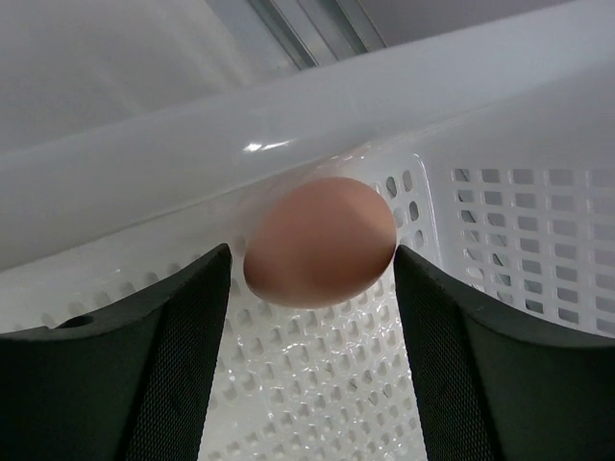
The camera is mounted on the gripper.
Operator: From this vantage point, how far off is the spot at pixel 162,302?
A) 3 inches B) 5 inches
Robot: A
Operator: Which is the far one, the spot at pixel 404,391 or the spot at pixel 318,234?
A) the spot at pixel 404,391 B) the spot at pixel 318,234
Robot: A
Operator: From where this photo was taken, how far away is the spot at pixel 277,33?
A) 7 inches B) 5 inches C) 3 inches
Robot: A
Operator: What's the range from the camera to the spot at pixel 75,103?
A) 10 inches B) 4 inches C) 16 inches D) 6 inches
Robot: D
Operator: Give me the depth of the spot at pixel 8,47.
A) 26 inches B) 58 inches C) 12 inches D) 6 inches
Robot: D
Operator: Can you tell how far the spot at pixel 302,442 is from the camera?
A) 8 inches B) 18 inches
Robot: A
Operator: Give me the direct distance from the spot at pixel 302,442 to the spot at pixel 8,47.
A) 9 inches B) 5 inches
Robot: A
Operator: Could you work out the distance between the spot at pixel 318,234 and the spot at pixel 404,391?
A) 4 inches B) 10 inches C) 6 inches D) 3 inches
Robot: C
